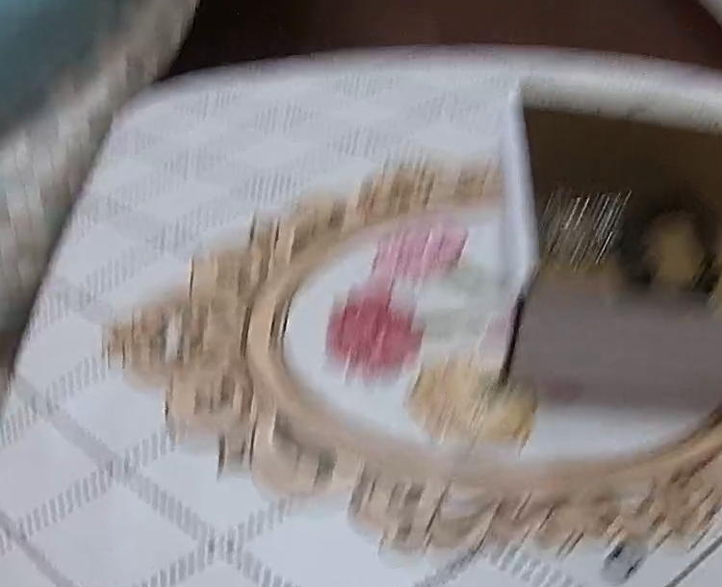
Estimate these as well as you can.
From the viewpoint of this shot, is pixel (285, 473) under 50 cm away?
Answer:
yep
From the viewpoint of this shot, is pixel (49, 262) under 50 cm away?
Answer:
yep
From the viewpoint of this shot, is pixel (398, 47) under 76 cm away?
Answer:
nope
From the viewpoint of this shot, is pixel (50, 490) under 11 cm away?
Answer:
nope
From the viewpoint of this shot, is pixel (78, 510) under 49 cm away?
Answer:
yep
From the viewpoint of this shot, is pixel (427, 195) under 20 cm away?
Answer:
nope
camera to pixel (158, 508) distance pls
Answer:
About 22.6 cm.
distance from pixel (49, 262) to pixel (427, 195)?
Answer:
It comes to 26.3 cm.
